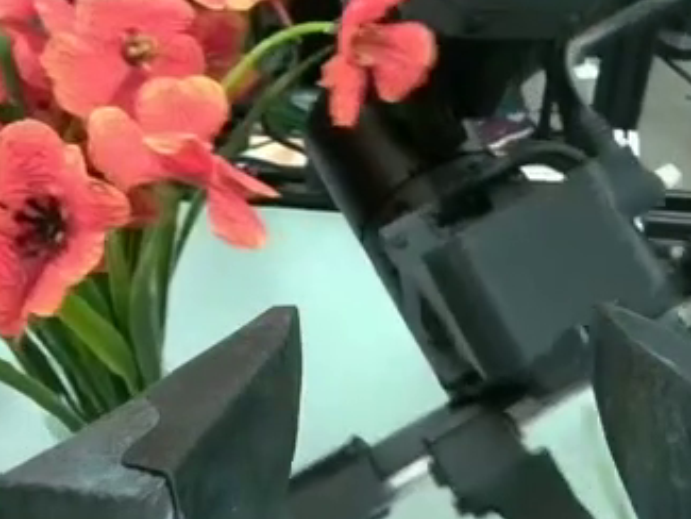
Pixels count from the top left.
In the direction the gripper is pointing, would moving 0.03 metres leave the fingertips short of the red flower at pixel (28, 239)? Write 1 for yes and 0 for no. 0
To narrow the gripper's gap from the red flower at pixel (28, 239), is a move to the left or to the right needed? left
